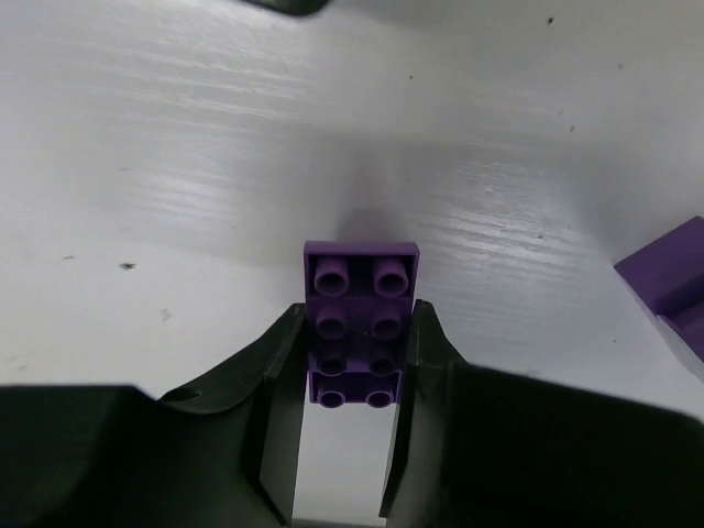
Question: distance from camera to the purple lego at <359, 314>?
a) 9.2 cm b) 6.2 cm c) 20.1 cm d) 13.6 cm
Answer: d

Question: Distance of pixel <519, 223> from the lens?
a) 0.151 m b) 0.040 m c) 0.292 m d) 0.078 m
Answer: a

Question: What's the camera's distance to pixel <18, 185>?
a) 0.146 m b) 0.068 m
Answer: a

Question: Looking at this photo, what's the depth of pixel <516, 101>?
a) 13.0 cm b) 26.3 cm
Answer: a

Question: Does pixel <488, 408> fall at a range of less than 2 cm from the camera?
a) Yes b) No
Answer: b

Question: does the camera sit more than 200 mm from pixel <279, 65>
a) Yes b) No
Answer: b

